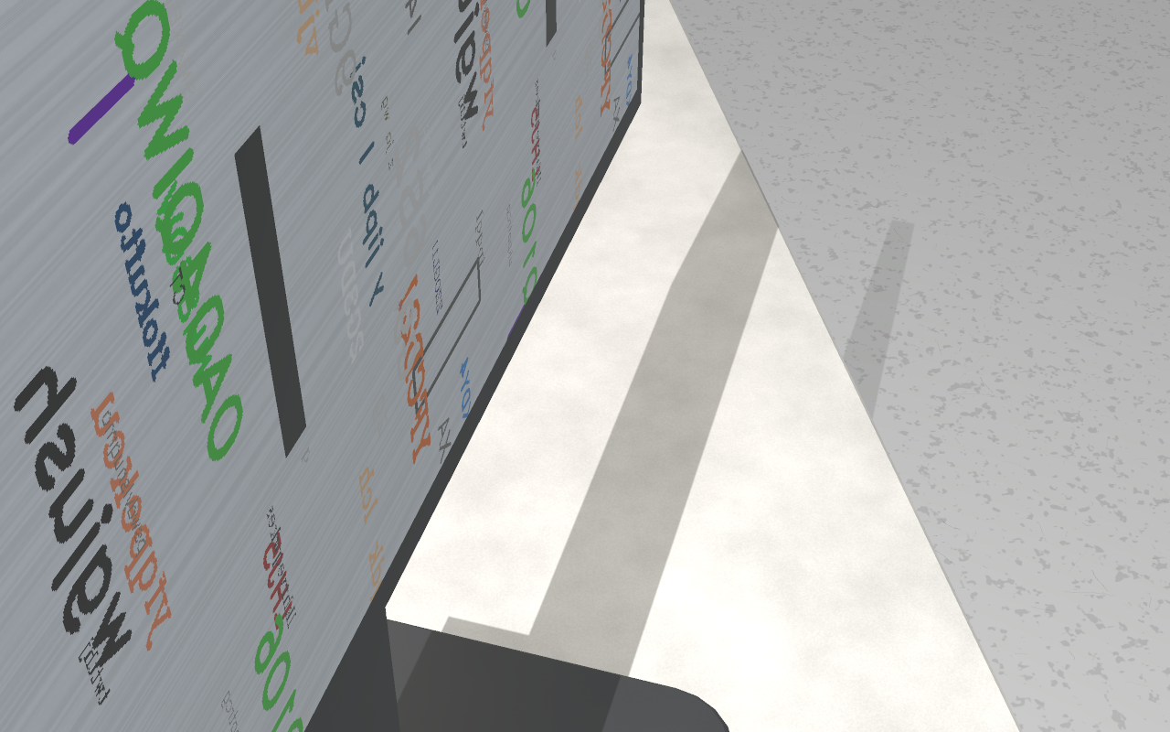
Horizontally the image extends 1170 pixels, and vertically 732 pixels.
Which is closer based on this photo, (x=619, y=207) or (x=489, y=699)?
(x=489, y=699)

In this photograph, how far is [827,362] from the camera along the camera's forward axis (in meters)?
0.666

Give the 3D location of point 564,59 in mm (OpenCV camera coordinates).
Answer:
(-6, -88, 433)

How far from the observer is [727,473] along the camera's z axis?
613mm

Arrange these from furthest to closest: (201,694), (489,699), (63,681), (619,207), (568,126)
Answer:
(619,207)
(489,699)
(568,126)
(201,694)
(63,681)

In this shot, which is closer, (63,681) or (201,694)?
(63,681)

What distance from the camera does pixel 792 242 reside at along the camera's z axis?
1763 mm

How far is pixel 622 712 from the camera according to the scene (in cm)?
51.2

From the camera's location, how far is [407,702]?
1.687 ft

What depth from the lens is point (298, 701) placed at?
0.322 metres

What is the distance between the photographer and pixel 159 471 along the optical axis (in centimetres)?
24.1

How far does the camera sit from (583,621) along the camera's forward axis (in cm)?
55.4

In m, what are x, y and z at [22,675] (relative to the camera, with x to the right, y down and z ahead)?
(-0.079, 0.044, 0.213)

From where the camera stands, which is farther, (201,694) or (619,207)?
(619,207)

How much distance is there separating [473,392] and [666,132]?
43.1 cm

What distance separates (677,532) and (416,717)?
0.439ft

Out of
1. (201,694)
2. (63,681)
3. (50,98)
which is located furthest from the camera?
(201,694)

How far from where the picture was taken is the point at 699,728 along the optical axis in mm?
507

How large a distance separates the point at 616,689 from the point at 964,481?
1.013 meters

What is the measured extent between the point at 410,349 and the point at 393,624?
0.215m

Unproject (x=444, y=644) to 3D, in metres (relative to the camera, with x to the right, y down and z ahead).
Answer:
(-0.050, 0.099, 0.533)

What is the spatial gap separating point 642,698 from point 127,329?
0.328 m

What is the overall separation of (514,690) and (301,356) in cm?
25.9
